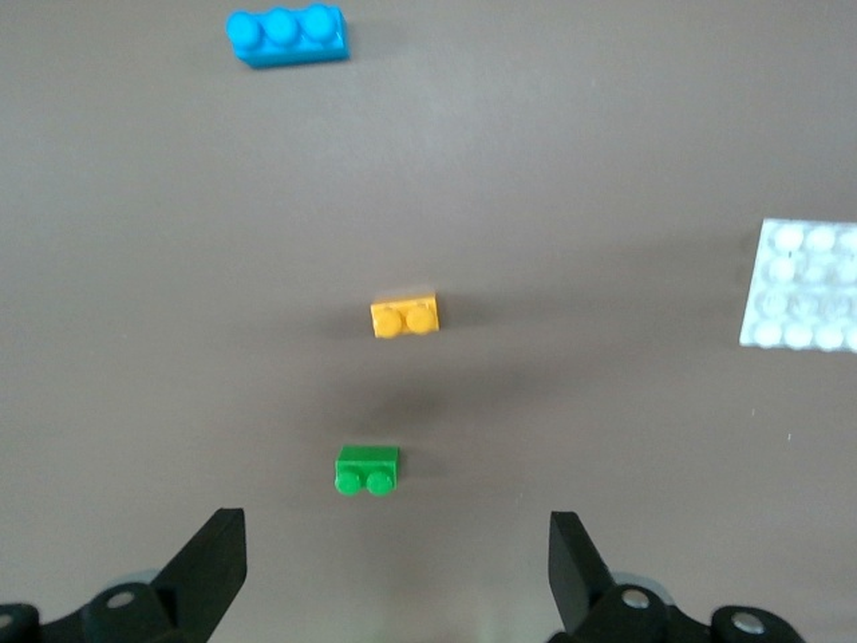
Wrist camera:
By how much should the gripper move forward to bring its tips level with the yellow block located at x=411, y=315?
334mm

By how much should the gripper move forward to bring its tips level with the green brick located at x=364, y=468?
366mm

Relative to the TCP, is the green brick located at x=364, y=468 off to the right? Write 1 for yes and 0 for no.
0

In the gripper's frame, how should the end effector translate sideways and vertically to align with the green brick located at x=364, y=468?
left 61mm and down 117mm

